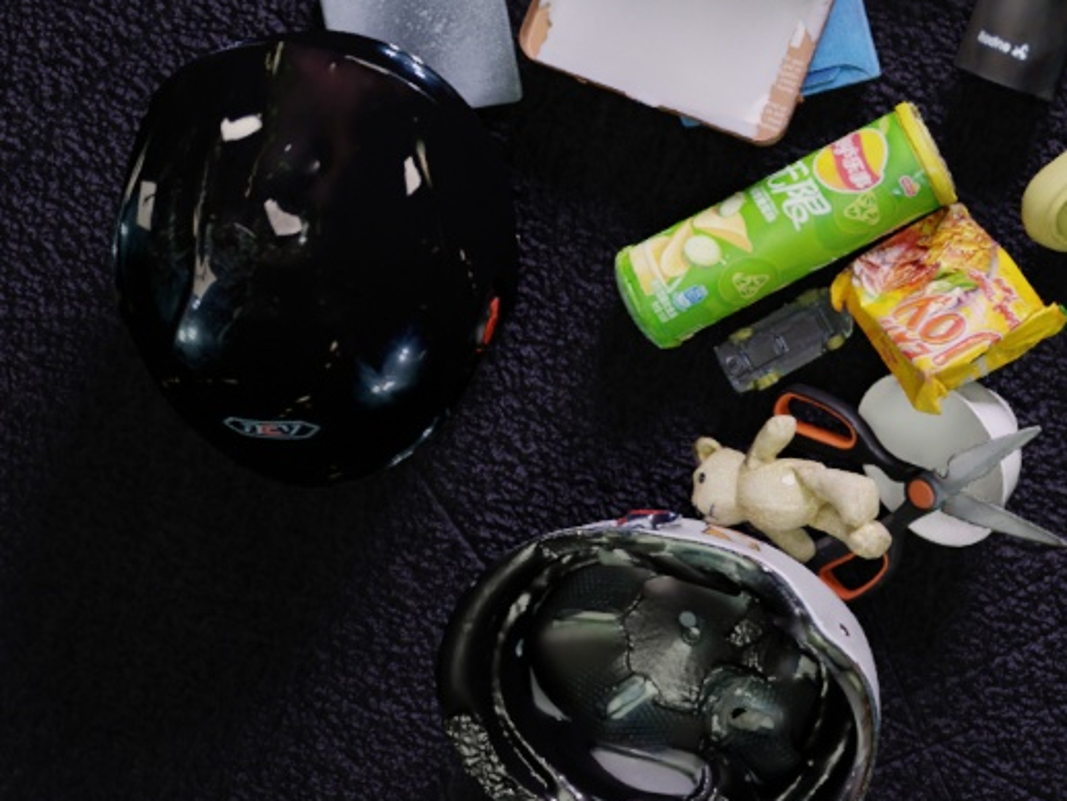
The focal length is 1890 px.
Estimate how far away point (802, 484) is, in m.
1.168
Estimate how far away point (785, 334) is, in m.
1.214
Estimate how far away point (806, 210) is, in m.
1.168
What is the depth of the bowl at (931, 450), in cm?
121.4
